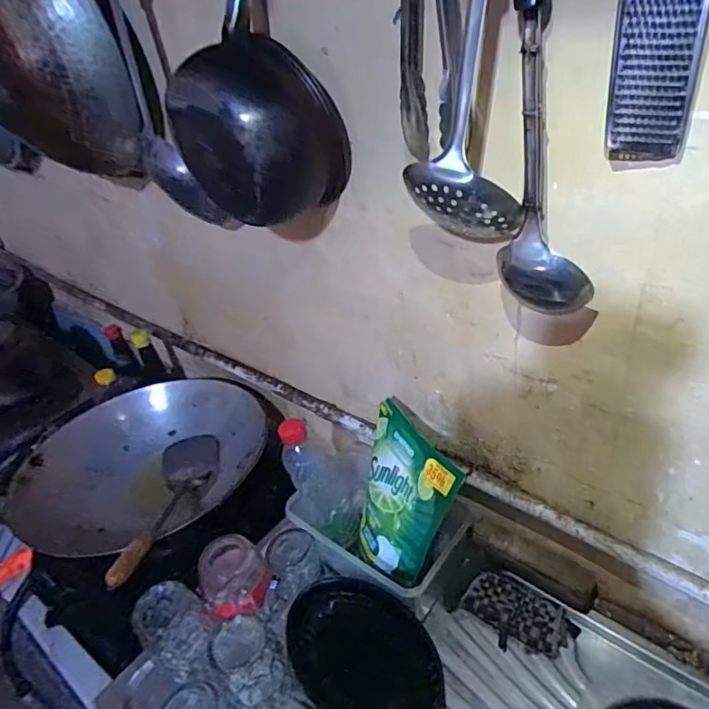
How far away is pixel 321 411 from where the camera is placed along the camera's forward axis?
88.2 centimetres

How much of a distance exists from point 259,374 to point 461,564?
0.48 metres

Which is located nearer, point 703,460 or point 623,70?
point 623,70

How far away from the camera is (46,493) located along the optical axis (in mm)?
1055

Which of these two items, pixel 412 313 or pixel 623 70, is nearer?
pixel 623 70

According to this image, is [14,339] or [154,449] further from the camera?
[14,339]

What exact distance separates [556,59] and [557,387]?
12.50 inches

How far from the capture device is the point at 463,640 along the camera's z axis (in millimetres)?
673

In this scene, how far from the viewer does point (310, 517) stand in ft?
2.66

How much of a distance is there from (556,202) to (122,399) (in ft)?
2.86

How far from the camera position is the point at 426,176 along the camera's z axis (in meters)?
0.42

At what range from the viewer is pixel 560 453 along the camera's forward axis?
59.5 cm

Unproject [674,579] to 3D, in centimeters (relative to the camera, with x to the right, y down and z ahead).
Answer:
(34.7, 24.6, 54.2)

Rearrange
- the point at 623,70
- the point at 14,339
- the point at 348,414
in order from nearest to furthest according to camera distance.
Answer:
the point at 623,70
the point at 348,414
the point at 14,339

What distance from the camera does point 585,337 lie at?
0.49 meters

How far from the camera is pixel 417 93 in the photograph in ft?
1.52

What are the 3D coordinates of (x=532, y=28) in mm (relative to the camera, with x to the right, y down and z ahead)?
(128, -235, 360)

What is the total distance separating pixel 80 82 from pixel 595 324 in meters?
0.67

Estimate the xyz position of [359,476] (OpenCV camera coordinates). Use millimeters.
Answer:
(13, 195, 872)

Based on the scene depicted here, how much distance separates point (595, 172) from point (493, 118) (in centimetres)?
10.1

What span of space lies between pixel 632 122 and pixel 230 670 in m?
0.65

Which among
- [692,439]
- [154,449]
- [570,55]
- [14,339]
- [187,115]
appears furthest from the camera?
[14,339]

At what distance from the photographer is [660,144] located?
1.152 feet
